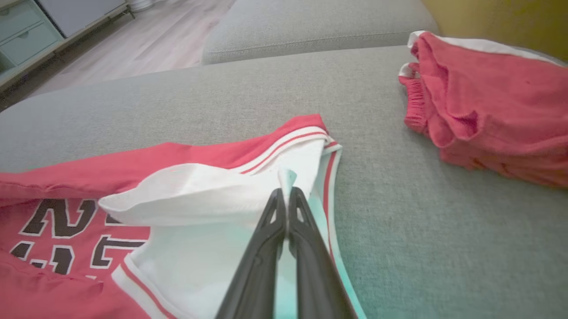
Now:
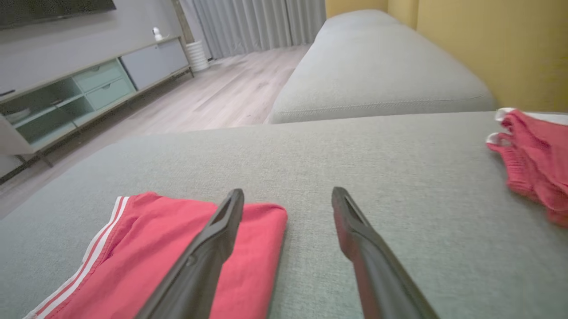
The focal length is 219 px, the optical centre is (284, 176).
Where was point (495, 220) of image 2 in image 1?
[383, 162]
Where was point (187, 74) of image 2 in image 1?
[126, 14]
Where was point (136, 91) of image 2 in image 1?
[64, 39]
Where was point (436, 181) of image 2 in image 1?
[335, 122]
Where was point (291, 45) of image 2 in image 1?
out of view
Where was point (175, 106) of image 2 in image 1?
[114, 55]
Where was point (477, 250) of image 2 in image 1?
[355, 195]
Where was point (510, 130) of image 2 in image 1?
[417, 58]
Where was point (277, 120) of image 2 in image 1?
[206, 62]
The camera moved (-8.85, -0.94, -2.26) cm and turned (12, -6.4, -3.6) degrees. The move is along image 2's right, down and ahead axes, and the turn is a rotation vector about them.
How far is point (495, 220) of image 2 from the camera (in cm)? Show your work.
In image 1: (383, 162)
Lens distortion: too large to triangulate
Depth by eye ~ 18.6 cm
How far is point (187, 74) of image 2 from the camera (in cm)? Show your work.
In image 1: (126, 14)
Lens distortion: too large to triangulate
Depth by eye ~ 307.6 cm
